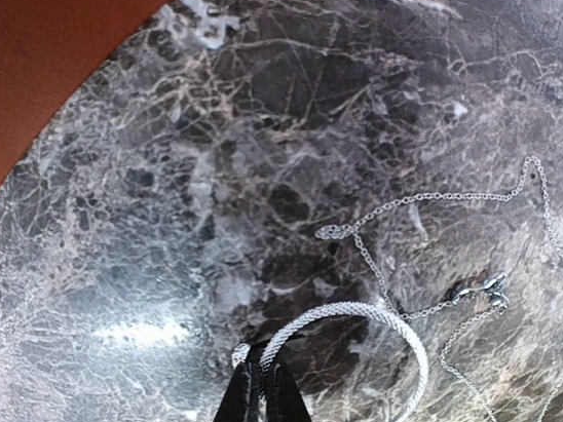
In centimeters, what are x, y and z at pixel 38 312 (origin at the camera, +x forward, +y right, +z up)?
(9.7, -8.2, -3.6)

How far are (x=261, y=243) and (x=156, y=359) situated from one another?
2.04 inches

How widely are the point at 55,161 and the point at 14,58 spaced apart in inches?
1.63

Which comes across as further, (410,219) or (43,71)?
(410,219)

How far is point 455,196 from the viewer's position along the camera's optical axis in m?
0.087

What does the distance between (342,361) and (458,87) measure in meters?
0.084

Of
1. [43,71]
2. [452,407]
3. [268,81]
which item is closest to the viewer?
[43,71]

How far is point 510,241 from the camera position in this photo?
0.090 metres

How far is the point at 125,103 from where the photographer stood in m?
0.082

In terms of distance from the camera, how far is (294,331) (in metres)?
0.096

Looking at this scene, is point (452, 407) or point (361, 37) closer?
point (361, 37)

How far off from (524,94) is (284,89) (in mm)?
70

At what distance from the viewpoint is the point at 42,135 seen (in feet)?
0.275

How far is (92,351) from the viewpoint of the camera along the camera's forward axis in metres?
0.099

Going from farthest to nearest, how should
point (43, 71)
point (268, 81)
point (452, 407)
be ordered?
point (452, 407) → point (268, 81) → point (43, 71)

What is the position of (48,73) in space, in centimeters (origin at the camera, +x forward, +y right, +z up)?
(6.4, -5.3, 3.1)

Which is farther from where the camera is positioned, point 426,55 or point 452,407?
point 452,407

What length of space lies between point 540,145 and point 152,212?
0.113 m

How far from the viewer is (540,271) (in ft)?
0.304

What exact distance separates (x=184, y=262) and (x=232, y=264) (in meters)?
0.013

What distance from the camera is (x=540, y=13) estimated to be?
0.075 metres

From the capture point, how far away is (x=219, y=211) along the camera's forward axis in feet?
0.291

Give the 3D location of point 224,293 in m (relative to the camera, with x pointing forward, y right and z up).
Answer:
(0.094, -0.015, -0.022)
